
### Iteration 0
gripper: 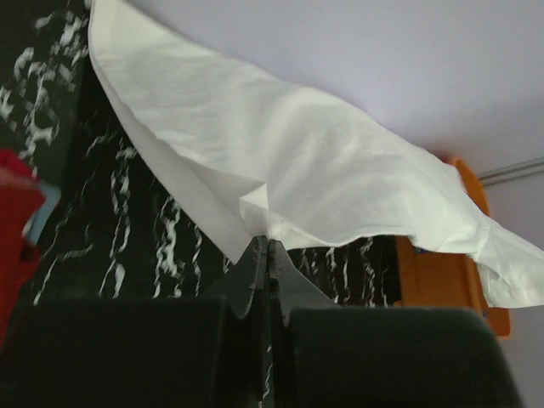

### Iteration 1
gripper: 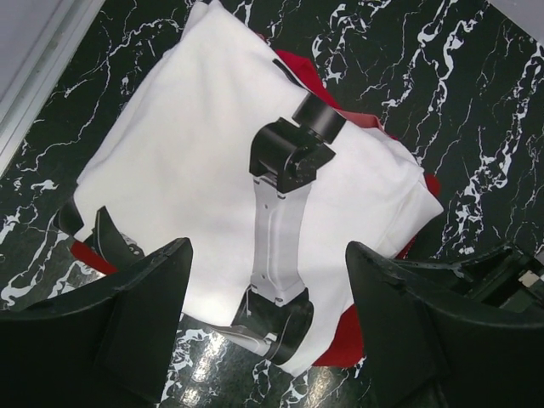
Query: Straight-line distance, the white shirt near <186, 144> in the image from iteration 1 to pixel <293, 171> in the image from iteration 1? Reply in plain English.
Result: Estimated: 8.4 cm.
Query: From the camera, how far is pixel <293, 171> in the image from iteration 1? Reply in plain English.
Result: The depth is 26.6 cm.
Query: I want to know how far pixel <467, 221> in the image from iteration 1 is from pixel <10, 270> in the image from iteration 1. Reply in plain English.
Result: Somewhere around 53.5 cm.
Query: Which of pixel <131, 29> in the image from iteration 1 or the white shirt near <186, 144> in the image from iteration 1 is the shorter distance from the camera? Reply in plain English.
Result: The white shirt near <186, 144> in the image from iteration 1 is closer to the camera.
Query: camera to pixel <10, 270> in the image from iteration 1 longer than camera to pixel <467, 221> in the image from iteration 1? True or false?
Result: false
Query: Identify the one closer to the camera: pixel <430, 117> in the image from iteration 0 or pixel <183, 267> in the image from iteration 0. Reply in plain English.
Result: That would be pixel <183, 267> in the image from iteration 0.
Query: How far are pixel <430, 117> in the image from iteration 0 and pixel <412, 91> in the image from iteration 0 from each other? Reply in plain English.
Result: Approximately 9.9 cm.
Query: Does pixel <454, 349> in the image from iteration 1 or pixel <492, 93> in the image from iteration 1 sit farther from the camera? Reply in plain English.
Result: Pixel <492, 93> in the image from iteration 1 is the more distant one.
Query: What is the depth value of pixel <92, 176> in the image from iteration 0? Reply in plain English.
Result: Pixel <92, 176> in the image from iteration 0 sits about 34.3 cm away.
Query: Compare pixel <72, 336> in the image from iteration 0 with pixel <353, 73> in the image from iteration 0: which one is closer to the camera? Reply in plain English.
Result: Pixel <72, 336> in the image from iteration 0 is closer.
